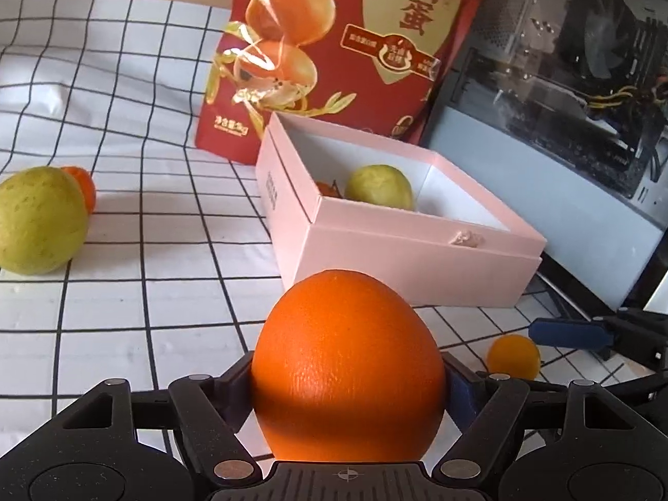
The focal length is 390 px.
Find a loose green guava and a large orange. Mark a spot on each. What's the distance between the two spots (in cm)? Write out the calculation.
Loose green guava: pixel (32, 221), depth: about 14.1 cm
Large orange: pixel (349, 362), depth: about 10.9 cm
Gap across the image: about 16.3 cm
Depth gap = 14.1 - 10.9 = 3.2 cm
Total distance = sqrt(gap across the image^2 + depth gap^2) = sqrt(16.3^2 + 3.2^2) = 16.6 cm
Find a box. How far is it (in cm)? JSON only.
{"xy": [413, 251], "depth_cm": 23.6}
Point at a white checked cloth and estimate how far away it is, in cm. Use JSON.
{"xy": [113, 94], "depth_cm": 31.5}
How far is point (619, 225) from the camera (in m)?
0.271
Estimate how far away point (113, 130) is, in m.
0.322
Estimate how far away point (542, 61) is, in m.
0.347
